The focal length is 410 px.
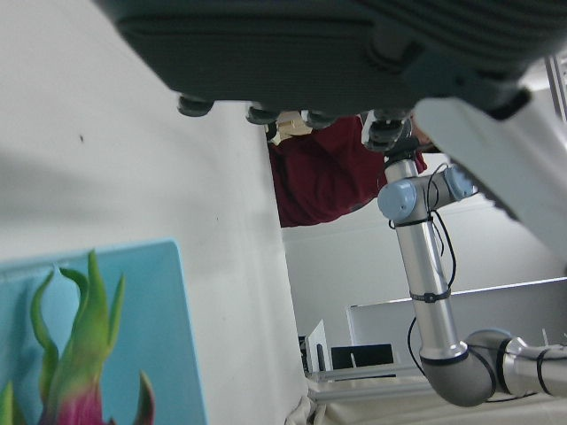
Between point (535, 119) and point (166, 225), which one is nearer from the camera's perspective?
point (535, 119)

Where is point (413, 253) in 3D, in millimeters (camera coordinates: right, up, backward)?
(263, -88, -840)

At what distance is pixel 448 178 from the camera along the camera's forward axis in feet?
2.737

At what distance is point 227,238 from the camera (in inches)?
32.97

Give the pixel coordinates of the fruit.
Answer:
(79, 353)

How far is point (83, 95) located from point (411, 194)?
24.14 inches

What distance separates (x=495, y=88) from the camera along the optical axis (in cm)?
9.3

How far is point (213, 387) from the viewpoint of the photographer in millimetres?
645

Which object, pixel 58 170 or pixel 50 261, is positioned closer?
pixel 50 261

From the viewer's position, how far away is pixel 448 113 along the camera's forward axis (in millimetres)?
138

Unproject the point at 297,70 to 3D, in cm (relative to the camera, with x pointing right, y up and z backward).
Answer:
(0.3, 3.5, -10.1)

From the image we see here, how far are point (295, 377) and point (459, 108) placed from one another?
1.240 m

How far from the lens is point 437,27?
0.248 feet

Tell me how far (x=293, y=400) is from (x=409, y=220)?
0.659 meters

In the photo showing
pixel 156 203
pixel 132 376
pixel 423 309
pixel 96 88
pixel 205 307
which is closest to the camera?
pixel 132 376

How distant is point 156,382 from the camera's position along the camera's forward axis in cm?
37.0

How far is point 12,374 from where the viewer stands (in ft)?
0.976

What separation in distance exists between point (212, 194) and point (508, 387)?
681 mm
